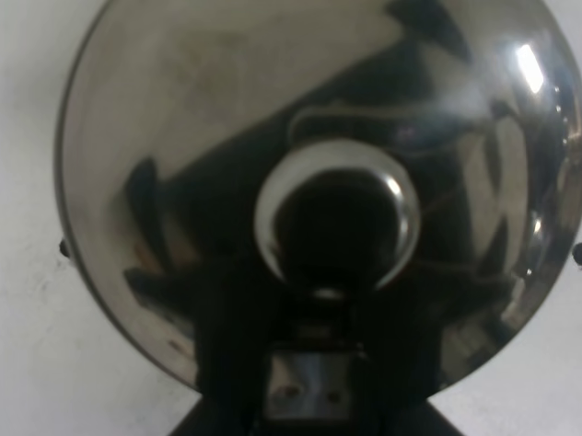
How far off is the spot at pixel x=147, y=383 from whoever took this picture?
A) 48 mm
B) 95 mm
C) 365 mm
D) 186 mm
D) 186 mm
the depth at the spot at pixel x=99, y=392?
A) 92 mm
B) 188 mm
B) 188 mm
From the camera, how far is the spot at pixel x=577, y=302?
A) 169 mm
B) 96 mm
A) 169 mm
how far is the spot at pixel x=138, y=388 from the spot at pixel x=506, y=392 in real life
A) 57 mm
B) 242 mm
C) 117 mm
C) 117 mm
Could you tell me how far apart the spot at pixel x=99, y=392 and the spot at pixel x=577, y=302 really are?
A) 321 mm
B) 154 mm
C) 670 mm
B) 154 mm
